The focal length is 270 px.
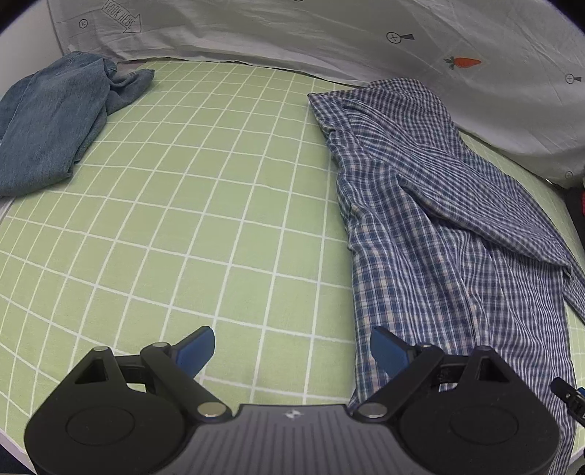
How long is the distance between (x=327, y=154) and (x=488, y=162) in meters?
0.33

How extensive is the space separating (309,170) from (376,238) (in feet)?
0.38

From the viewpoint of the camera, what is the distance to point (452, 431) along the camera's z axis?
0.148ft

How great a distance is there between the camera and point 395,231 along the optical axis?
0.24 m

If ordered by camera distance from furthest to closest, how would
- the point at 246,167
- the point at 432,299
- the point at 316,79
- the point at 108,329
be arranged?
the point at 316,79, the point at 246,167, the point at 432,299, the point at 108,329

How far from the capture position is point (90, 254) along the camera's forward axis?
20.1 centimetres

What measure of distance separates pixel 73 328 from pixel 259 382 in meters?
0.16

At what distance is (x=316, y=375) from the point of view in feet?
0.62

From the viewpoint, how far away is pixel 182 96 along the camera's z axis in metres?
0.34

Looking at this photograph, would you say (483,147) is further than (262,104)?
Yes

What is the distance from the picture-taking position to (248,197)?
0.26 meters

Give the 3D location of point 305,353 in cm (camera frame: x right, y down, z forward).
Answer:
(1.0, 6.7, 19.7)

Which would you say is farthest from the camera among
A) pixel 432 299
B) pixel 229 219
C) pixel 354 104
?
pixel 354 104

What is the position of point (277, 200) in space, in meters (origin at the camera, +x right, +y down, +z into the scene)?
(-0.014, -0.063, 0.260)

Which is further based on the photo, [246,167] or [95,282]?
[246,167]

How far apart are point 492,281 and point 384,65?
44.1cm

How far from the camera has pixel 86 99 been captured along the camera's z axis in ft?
0.83

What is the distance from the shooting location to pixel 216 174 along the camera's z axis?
10.44 inches

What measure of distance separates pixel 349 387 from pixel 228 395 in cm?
9.0

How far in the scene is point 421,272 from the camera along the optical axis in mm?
222

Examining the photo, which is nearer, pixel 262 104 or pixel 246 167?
pixel 246 167

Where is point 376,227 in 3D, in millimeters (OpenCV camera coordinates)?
(76, -34, 234)

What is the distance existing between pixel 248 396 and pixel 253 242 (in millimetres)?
128
